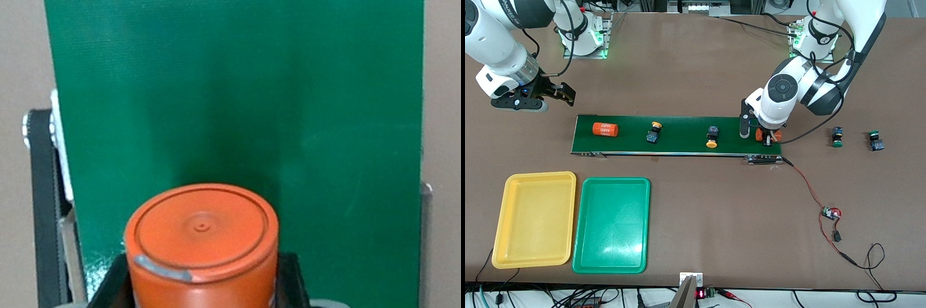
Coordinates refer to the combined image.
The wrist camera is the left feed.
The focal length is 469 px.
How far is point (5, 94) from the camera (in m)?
0.25
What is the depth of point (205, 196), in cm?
15.6
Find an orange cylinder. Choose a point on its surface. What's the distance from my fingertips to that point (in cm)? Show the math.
Where the fingertips would meet: at (207, 279), depth ≈ 16.4 cm
Orange cylinder: at (202, 277), depth ≈ 12.5 cm
Forward = object depth - fingertip depth = 12.5 - 16.4 = -3.9 cm
Right of the fingertips ≈ 0.1 cm
Down from the fingertips ≈ -1.5 cm
Distance = sqrt(forward^2 + right^2 + down^2) = sqrt((-3.9)^2 + 0.1^2 + (-1.5)^2) = 4.2 cm
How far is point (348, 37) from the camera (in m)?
0.18
